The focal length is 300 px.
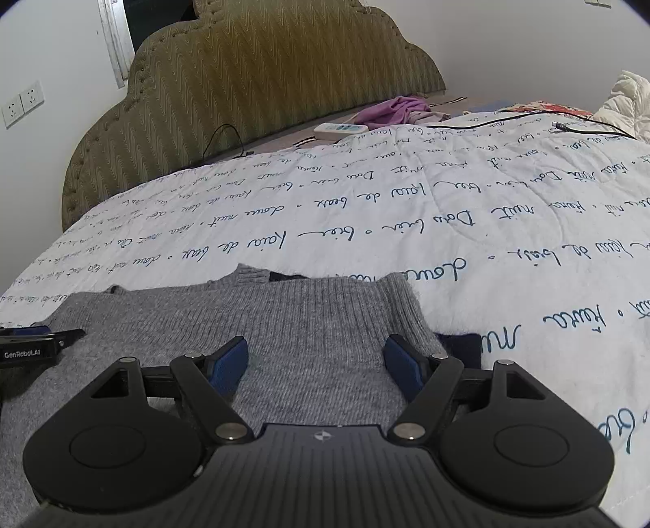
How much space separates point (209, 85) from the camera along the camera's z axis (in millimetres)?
867

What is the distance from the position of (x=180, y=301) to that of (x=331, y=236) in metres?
0.131

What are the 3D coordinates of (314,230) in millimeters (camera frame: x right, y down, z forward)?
(-4, -37, 269)

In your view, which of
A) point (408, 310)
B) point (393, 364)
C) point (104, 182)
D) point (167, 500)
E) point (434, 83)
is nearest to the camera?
point (167, 500)

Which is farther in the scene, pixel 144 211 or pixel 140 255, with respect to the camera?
pixel 144 211

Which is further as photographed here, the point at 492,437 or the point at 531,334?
the point at 531,334

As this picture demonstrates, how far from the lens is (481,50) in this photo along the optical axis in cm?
127.0

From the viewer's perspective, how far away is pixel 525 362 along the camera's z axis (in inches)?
4.47

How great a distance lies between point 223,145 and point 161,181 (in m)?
0.460

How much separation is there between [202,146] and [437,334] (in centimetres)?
103.8

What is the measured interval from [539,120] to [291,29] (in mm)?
1049

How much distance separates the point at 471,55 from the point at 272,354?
206.3cm

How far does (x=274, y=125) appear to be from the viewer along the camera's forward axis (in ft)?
3.526

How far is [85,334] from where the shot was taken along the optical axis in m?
0.181

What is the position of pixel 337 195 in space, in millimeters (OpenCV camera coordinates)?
(20, -82, 322)

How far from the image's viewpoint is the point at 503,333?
13.2 centimetres

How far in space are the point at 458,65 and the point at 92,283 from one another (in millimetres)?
2109

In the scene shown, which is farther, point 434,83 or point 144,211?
point 434,83

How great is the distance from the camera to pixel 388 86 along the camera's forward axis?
4.352 ft

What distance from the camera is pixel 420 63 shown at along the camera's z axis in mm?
1407

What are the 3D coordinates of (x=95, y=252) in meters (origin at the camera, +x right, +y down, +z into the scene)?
(-0.366, -0.031, 0.397)

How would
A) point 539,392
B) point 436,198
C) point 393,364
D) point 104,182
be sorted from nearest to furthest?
point 539,392
point 393,364
point 436,198
point 104,182

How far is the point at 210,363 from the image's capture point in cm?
10.0
